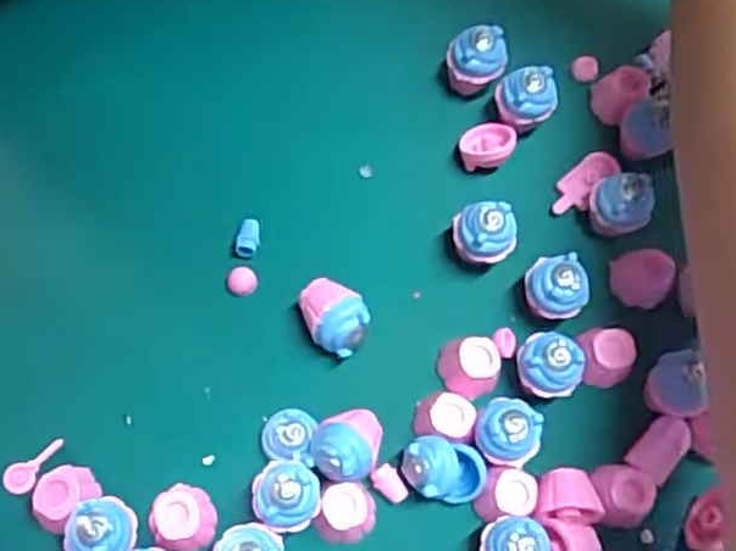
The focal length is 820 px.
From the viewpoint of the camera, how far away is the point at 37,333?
26.9 centimetres

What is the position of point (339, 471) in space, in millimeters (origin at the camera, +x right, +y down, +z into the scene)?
(-9, 59, 239)

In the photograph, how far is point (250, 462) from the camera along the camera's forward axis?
25.7 cm

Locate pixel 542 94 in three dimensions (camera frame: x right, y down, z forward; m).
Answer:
(0.060, -0.062, 0.295)

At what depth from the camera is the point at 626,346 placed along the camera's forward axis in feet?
0.88

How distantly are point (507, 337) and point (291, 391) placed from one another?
0.07m

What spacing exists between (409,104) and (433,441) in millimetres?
130

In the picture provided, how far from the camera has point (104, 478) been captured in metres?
0.25

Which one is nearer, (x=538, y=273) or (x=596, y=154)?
(x=538, y=273)

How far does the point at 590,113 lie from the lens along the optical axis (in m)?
0.32

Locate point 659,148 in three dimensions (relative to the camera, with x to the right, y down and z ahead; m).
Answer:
(0.101, -0.043, 0.297)

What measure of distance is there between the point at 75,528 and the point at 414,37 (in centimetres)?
21.4

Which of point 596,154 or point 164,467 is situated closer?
point 164,467

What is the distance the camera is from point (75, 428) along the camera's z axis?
25.4cm

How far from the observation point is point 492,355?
26.5 centimetres

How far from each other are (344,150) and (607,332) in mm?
113

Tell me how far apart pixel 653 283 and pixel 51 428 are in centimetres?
20.4

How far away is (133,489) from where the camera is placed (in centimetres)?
24.8

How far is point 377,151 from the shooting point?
0.30m

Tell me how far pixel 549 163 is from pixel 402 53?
70mm
